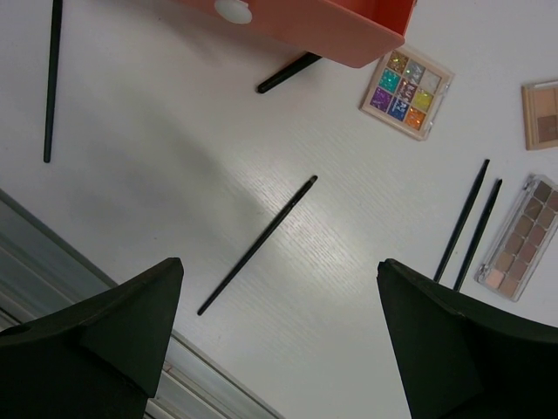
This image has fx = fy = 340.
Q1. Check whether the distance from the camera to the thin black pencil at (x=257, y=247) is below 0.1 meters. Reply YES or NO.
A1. NO

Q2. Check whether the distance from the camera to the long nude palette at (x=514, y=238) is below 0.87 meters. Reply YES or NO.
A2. YES

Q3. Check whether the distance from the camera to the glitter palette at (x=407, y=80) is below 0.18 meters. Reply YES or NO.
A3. NO

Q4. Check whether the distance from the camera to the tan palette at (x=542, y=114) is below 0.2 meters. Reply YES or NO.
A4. NO

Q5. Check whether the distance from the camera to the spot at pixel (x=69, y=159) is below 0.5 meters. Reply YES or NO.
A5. YES

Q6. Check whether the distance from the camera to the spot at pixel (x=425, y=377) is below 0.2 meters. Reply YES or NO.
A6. YES

